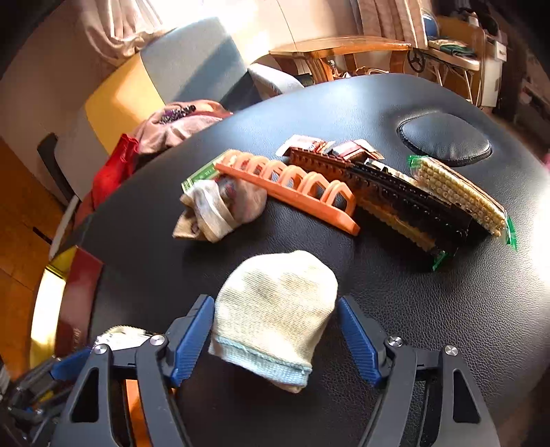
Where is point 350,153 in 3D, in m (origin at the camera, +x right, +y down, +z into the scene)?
(0.071, -0.082, 0.177)

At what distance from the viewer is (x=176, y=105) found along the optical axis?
585 millimetres

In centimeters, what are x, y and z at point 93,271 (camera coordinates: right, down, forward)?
(-27.0, 4.5, 22.8)

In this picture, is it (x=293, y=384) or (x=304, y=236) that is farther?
(x=304, y=236)

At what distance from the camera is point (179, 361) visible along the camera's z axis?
0.203 feet

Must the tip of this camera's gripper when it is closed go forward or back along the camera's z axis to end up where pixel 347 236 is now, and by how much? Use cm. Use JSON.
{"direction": "forward", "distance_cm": 3.0}

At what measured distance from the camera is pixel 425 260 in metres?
0.126

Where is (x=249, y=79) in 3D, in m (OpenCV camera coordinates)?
(-0.102, -0.672, 0.686)

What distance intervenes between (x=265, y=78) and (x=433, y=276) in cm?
63.2

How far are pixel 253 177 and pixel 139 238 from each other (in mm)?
201

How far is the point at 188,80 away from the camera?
628mm

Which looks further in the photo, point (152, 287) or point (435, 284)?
point (152, 287)

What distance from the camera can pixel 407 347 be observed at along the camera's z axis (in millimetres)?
63

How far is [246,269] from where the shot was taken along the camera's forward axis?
118 mm

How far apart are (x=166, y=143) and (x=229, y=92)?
0.464 m

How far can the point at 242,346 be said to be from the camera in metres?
0.098

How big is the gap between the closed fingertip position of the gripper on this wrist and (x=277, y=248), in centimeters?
5.3

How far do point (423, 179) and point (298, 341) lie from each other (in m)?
0.150

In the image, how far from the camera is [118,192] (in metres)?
0.382

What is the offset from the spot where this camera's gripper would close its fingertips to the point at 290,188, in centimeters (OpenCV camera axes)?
(1.0, -7.3, 1.4)

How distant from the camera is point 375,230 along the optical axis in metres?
0.154

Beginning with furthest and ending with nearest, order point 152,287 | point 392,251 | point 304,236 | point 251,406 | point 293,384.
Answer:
point 152,287 > point 304,236 > point 392,251 > point 251,406 > point 293,384

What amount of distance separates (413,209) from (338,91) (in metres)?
0.319

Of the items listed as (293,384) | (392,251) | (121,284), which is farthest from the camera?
(121,284)

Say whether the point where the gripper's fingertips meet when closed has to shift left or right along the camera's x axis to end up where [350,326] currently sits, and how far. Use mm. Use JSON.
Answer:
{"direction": "right", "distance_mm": 35}

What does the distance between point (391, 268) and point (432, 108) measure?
0.301 m

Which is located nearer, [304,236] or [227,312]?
[227,312]
